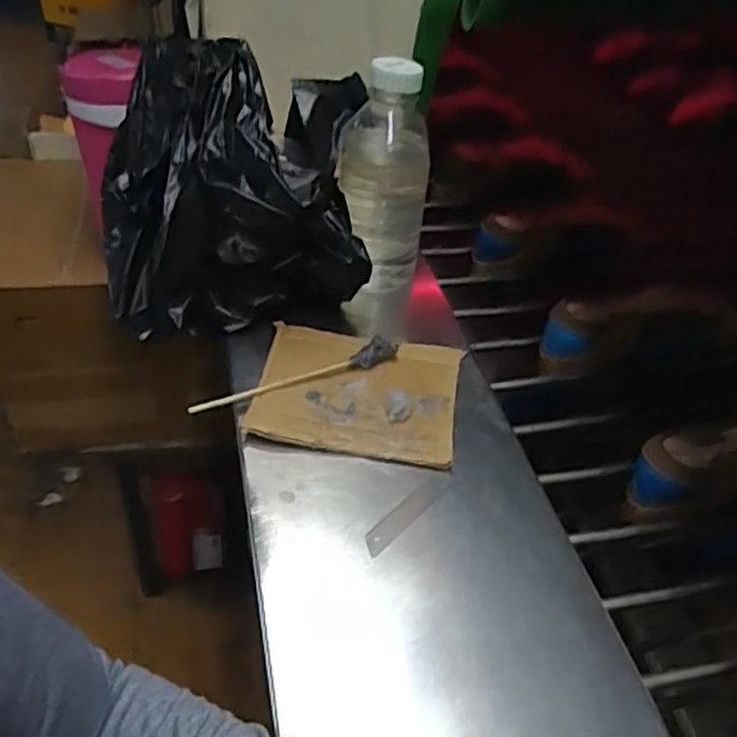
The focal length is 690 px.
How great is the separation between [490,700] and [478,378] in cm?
31.5

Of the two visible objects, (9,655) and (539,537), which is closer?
(9,655)

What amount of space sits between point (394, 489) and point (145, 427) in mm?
577

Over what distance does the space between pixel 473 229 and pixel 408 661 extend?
0.631 m

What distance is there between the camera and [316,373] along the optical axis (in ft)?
2.063

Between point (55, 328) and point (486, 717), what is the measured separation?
0.731 meters

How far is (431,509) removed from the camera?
0.532m

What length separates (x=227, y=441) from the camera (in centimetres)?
102.8

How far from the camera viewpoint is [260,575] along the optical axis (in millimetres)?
483

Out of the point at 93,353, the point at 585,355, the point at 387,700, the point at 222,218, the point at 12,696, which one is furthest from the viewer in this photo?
the point at 93,353

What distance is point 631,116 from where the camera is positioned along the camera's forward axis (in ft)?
4.586

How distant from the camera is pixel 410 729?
415 mm

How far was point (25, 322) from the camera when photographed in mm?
901

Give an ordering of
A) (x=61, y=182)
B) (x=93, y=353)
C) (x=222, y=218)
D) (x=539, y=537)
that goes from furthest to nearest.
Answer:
(x=61, y=182) > (x=93, y=353) > (x=222, y=218) > (x=539, y=537)

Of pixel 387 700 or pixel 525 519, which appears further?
pixel 525 519

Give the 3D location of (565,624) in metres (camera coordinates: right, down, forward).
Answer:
(0.135, 0.176, 0.467)

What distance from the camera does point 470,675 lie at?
1.429ft

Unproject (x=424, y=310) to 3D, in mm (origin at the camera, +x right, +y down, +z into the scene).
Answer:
(68, -69, 846)

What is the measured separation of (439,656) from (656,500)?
0.266m

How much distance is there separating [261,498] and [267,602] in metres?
0.085

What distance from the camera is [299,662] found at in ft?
1.450

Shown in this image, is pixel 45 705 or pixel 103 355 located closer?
pixel 45 705

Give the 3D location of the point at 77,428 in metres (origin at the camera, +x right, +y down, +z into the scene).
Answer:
(-0.428, 0.090, 1.021)
